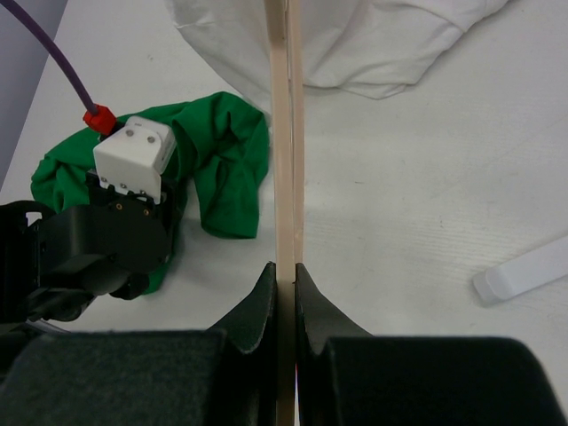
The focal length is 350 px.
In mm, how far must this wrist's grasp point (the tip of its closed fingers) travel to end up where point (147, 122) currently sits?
223

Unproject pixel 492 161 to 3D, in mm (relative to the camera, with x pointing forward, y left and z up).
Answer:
(347, -202, 58)

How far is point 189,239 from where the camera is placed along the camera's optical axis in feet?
1.545

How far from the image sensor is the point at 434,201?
1.182 feet

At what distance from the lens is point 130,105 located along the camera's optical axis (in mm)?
580

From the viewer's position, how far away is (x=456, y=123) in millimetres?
368

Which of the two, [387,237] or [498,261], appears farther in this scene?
[387,237]

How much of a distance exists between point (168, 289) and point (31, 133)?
484mm

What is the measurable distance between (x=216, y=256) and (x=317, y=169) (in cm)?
16.8

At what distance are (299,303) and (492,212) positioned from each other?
308mm

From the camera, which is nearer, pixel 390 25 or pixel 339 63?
pixel 390 25

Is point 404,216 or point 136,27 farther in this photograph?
point 136,27

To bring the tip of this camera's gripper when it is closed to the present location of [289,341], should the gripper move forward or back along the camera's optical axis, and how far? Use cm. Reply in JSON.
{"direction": "back", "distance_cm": 3.8}

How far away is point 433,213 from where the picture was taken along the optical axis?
1.174 ft

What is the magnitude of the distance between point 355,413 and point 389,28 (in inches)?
16.91

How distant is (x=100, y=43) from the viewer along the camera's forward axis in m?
0.656

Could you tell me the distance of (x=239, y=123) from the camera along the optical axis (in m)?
0.422

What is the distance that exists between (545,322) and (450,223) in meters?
0.117

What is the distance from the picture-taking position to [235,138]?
1.467 feet

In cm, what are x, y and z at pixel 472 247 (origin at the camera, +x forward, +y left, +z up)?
(33.7, -17.6, -2.8)

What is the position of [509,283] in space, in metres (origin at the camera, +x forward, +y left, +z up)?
(0.302, -0.191, -0.057)

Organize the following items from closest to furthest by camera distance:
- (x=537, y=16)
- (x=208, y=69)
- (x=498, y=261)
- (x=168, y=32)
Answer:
(x=498, y=261) → (x=537, y=16) → (x=208, y=69) → (x=168, y=32)

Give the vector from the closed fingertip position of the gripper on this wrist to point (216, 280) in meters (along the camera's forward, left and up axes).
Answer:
(0.291, 0.093, -0.060)

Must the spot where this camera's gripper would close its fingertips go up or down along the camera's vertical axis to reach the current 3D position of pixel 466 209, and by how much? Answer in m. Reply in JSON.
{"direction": "up", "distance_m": 0.026}

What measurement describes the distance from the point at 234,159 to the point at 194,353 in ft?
1.424

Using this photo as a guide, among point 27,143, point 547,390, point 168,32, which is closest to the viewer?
point 547,390

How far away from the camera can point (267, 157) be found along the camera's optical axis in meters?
0.442
